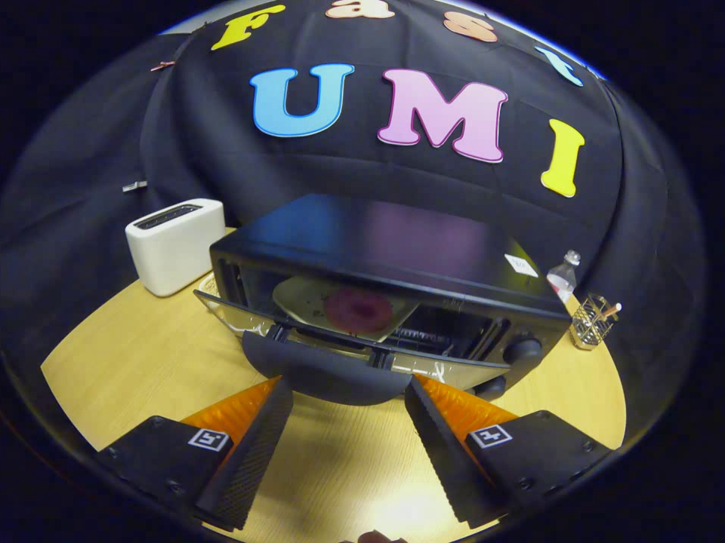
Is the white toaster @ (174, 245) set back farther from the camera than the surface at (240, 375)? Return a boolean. true
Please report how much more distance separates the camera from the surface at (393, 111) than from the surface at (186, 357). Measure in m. roughly 0.309 m
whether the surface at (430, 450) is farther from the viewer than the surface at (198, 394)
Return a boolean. false
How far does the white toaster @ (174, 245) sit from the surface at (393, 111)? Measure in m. roughly 0.668 m
